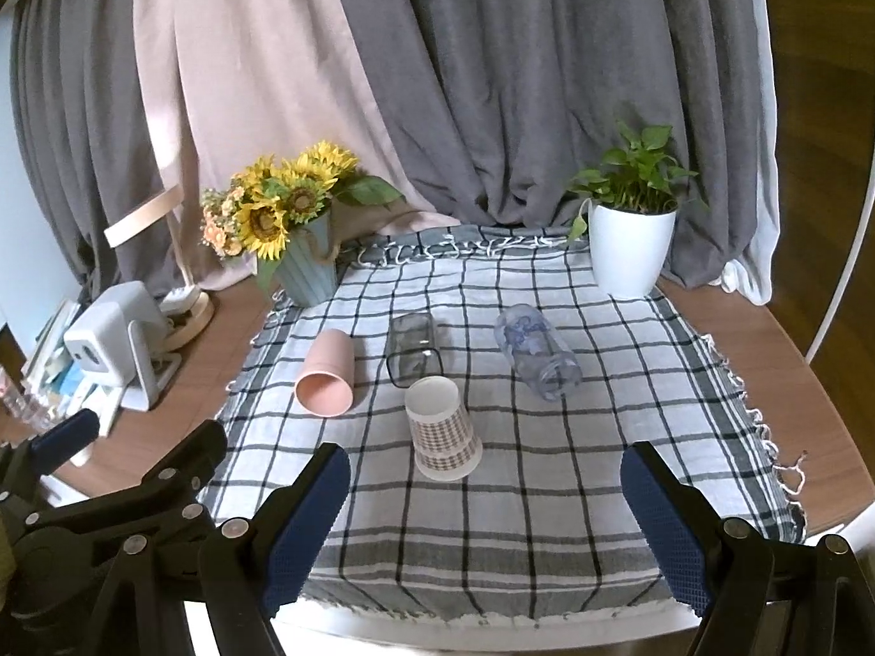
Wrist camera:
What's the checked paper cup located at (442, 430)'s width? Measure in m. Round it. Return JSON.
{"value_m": 0.06}
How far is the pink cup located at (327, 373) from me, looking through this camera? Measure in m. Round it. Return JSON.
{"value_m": 0.42}
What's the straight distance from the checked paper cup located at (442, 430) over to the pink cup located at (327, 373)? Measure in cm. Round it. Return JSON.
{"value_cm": 17}
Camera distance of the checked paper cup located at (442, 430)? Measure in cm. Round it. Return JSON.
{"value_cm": 35}
